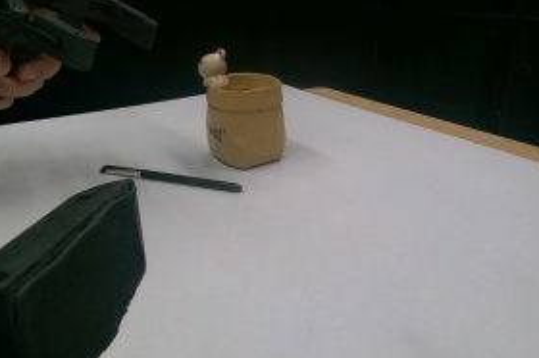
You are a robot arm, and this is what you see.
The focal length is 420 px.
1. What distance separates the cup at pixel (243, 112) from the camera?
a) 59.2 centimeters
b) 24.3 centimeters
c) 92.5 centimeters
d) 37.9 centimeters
d
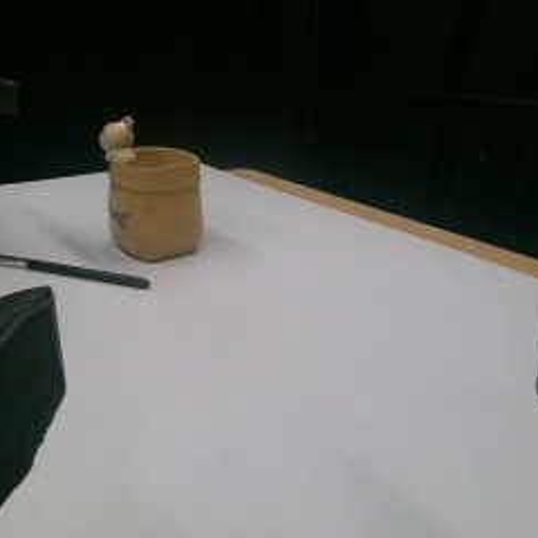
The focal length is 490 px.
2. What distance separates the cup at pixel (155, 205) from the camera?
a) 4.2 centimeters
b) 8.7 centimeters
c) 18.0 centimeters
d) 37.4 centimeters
d
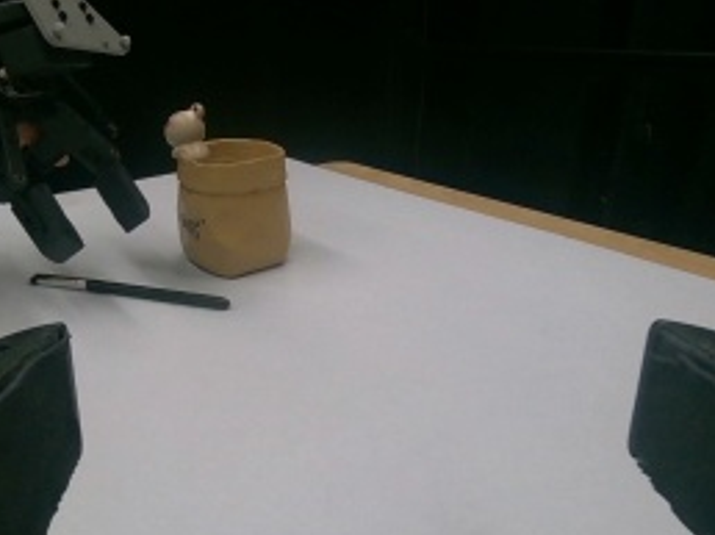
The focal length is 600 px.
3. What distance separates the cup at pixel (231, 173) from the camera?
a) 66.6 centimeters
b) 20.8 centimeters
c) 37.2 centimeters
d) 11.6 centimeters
c
